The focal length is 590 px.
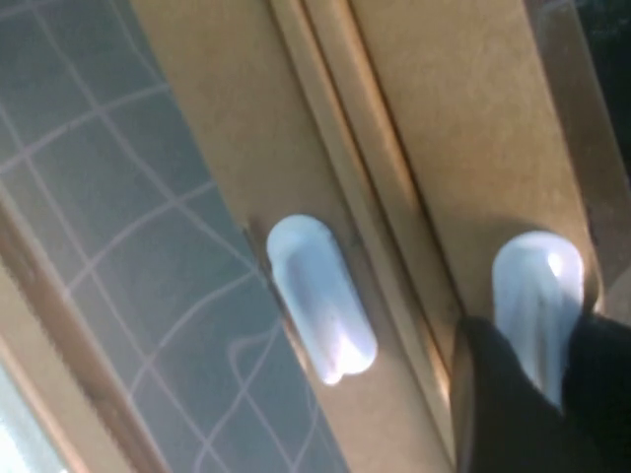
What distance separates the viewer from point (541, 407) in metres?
0.076

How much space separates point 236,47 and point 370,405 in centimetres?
8.4

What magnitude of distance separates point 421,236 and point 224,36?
2.09 inches

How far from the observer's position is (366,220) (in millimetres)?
117

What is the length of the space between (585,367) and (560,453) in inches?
2.08

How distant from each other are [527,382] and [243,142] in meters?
0.070

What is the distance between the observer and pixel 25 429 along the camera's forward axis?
7.73 inches

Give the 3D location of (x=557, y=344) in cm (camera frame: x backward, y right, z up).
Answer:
(-10.7, 4.4, -1.8)

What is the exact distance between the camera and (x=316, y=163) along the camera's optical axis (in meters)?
0.116

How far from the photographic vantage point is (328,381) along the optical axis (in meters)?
0.131

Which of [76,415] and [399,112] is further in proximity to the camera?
[76,415]

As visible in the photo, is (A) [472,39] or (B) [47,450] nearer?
(A) [472,39]

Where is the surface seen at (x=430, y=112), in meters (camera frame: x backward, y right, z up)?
(-0.105, 0.022, 0.023)

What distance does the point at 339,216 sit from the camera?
120 mm

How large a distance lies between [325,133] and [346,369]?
5.2 cm

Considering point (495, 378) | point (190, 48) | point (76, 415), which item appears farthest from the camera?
point (76, 415)

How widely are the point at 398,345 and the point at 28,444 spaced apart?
139mm

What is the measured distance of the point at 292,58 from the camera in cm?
10.9

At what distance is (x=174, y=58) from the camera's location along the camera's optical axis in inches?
4.61

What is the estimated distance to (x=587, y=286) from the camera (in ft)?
0.355

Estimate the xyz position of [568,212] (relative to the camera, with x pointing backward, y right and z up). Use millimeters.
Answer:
(-104, 45, 5)

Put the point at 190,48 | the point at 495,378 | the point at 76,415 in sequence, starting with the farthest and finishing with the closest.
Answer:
the point at 76,415, the point at 190,48, the point at 495,378

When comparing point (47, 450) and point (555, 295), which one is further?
point (47, 450)
